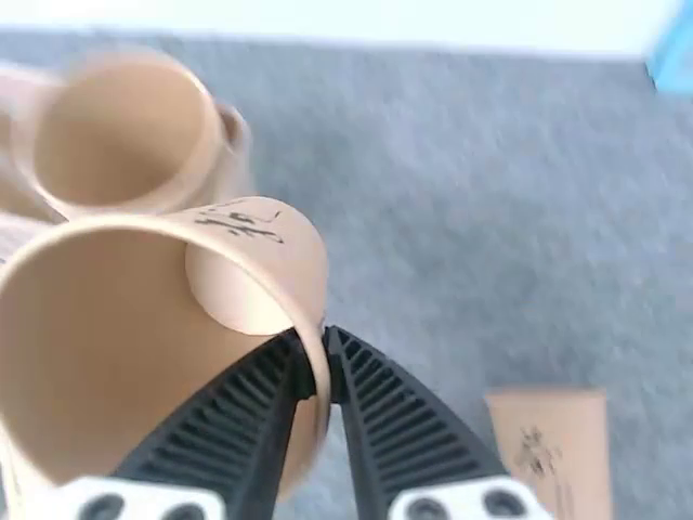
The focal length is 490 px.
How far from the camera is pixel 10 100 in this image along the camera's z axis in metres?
0.248

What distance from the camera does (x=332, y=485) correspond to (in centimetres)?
31.9

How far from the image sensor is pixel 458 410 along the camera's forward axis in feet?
1.108

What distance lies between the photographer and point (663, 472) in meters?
0.332

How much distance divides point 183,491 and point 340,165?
0.344m

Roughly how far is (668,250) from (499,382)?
0.179 meters

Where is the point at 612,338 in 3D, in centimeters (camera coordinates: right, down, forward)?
(18.8, 5.7, 36.2)

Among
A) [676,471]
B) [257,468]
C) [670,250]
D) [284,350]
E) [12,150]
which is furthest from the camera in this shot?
[670,250]

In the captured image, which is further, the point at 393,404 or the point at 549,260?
the point at 549,260

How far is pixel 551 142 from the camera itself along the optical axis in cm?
41.7

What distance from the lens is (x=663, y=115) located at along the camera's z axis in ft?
1.420

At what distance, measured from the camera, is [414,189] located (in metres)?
0.395

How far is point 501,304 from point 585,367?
0.072 metres

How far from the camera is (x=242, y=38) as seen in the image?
43.8 centimetres

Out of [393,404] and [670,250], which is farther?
[670,250]

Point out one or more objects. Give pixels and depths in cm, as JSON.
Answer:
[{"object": "paper cup", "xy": [113, 358], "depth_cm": 15.1}]

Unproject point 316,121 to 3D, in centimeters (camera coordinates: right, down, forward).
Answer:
(-3.5, -11.7, 41.2)

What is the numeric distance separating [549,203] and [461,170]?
2.96 inches
